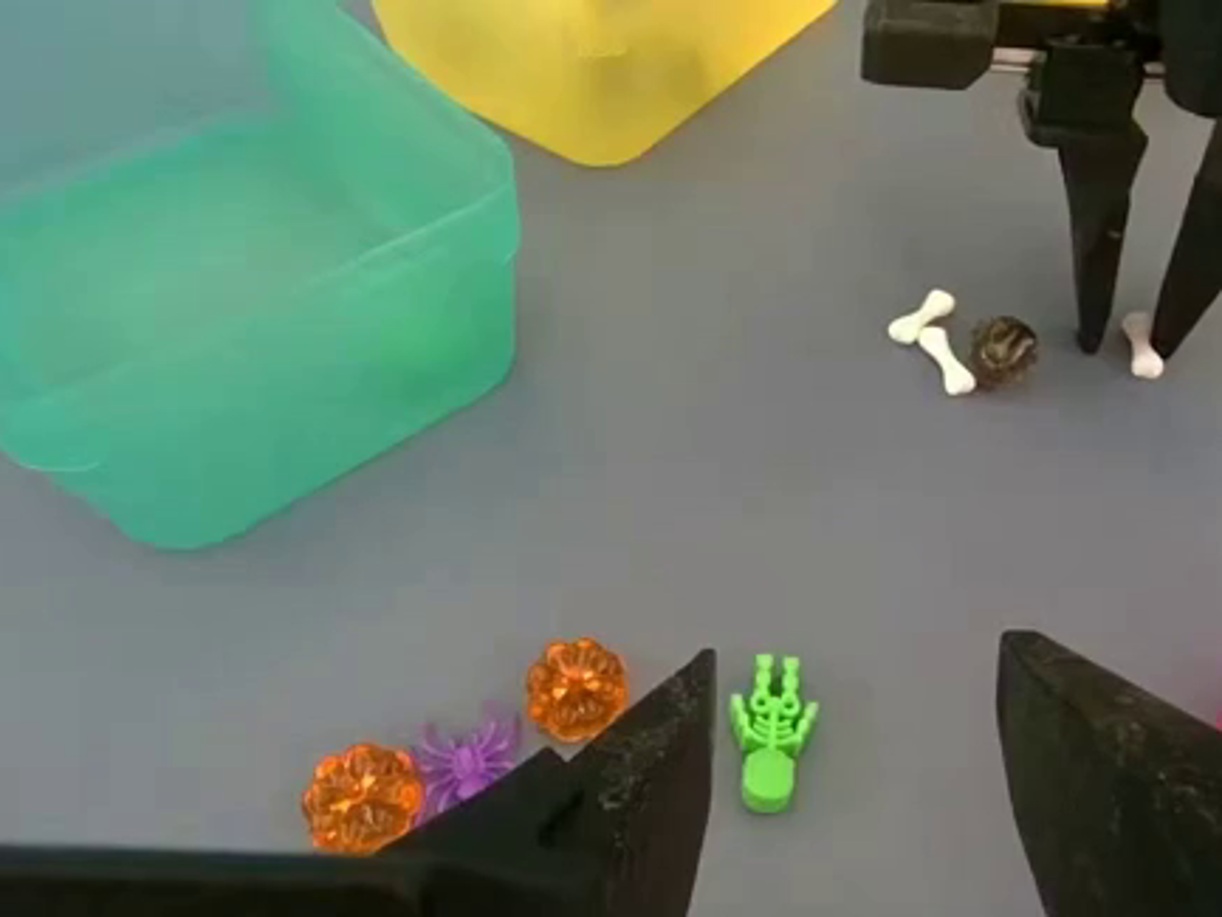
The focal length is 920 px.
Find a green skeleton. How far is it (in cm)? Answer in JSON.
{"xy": [766, 729], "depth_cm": 20.3}
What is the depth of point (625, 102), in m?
0.303
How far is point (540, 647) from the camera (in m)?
0.220
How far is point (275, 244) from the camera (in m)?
0.289
